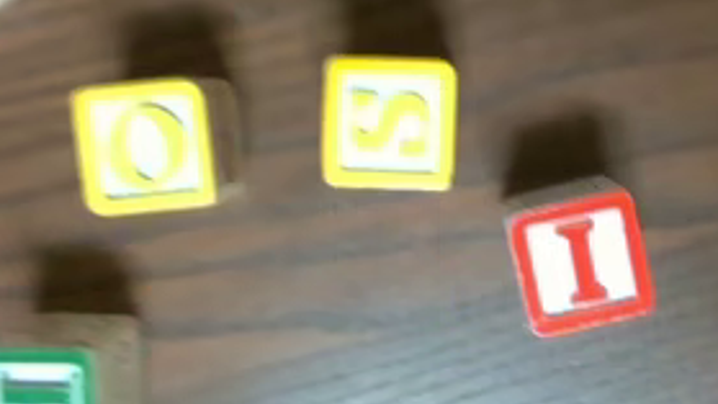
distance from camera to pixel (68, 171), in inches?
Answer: about 9.3 in
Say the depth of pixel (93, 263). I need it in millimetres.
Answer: about 240 mm
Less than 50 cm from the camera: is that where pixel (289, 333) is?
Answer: yes
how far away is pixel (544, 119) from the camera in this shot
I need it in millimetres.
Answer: about 221 mm
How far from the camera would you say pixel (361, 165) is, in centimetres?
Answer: about 19.8 cm
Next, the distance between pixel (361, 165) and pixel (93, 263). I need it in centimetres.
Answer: about 8.8 cm
